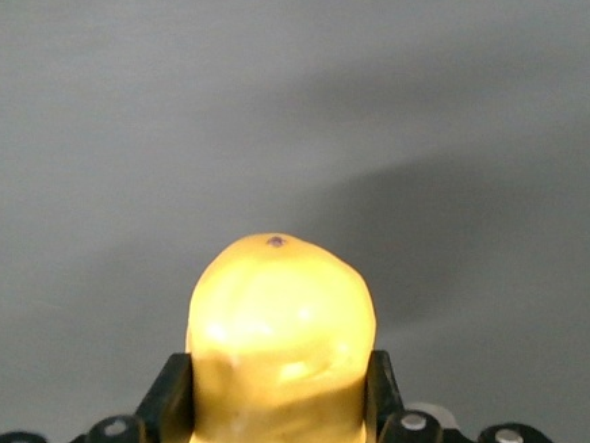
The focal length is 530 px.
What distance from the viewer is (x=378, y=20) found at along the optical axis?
25.2 centimetres

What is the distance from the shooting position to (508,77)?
26.2cm

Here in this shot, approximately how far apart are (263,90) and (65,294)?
15.7 centimetres

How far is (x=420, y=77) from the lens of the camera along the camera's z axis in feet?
0.86

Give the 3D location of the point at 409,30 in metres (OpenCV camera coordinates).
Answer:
(0.057, -0.095, 0.254)

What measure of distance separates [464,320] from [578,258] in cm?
7.4

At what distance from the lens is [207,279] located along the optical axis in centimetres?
15.8

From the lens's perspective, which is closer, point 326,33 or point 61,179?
point 326,33

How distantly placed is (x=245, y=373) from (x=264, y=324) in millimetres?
15

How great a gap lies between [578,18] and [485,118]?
0.07 meters

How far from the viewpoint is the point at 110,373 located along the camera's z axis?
312mm

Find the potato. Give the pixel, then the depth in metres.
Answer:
(278, 393), 0.147 metres

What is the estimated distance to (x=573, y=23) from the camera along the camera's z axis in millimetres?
254

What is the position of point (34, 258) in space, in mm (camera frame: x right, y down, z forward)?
(-141, 19, 288)

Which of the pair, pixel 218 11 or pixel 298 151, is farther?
pixel 298 151

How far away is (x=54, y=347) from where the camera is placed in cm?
30.6

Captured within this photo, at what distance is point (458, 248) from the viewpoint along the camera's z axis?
0.957ft

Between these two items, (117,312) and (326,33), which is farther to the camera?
(117,312)
